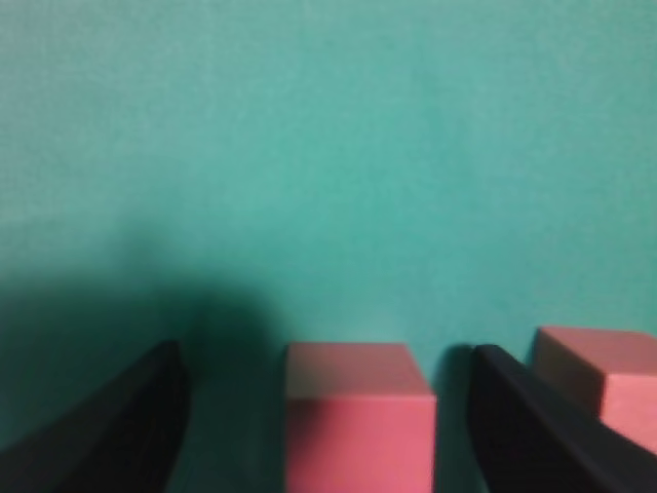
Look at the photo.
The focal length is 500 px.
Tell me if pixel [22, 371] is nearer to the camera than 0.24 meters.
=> Yes.
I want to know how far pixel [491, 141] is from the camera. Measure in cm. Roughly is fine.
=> 13 centimeters.
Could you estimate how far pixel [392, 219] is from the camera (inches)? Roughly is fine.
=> 5 inches.
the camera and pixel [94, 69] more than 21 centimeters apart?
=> No.
